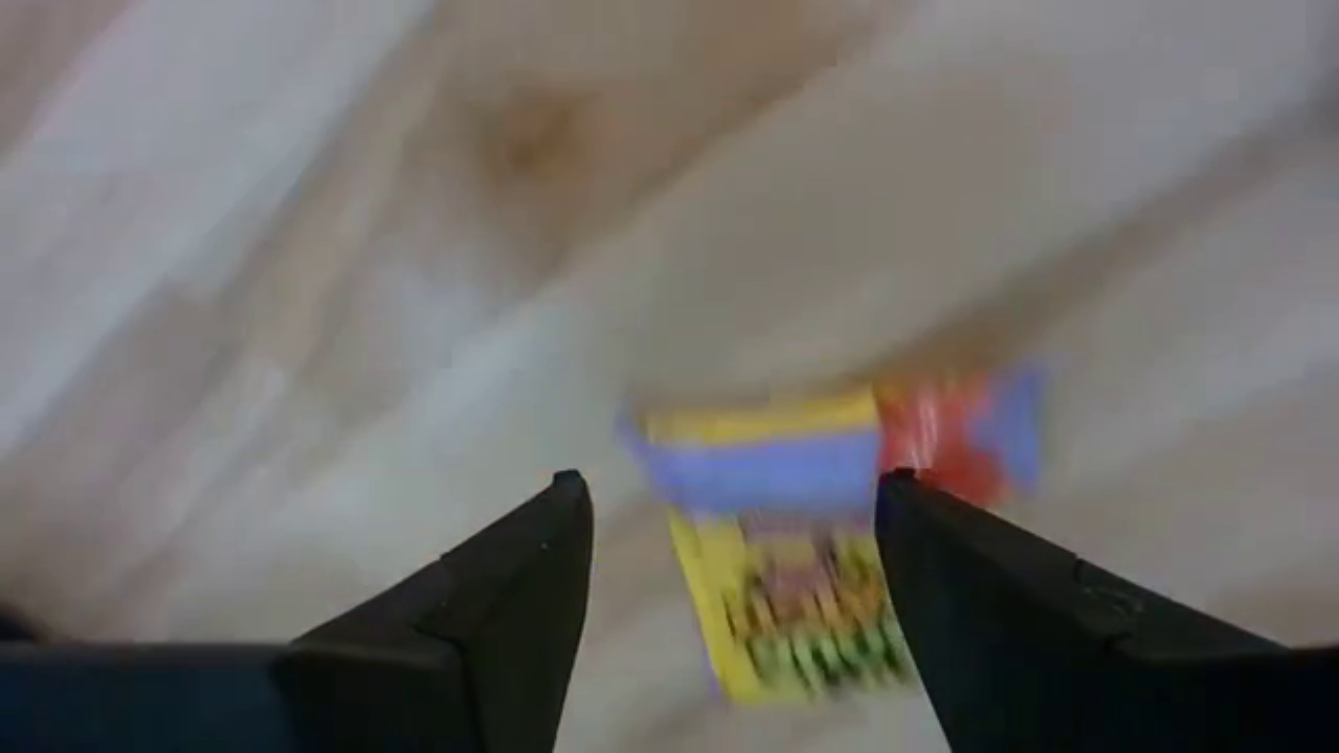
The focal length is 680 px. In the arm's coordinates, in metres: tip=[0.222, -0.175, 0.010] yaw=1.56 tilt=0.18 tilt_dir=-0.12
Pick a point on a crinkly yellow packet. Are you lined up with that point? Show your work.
Crinkly yellow packet: at (785, 555)
Where the gripper would land: (732, 439)
Offset right in the picture ≈ 0.011 m
Offset up in the picture ≈ -0.026 m
Picture right, in the arm's axes = (cos(yaw), sin(yaw)) = (cos(1.56), sin(1.56)) = (0.011, 1.000)
Picture up, in the arm's axes = (-sin(yaw), cos(yaw)) = (-1.000, 0.011)
Move = offset right × picture right + offset up × picture up = 0.011 × (0.011, 1.000) + (-0.026) × (-1.000, 0.011) = (0.026, 0.011) m
Target = tip + move = (0.222, -0.175) + (0.026, 0.011) = (0.248, -0.164) m
Distance to move = √(0.026² + 0.011²) = 0.028 m
Lined up (within 0.02 m)? 0.028 ≥ 0.02, so no
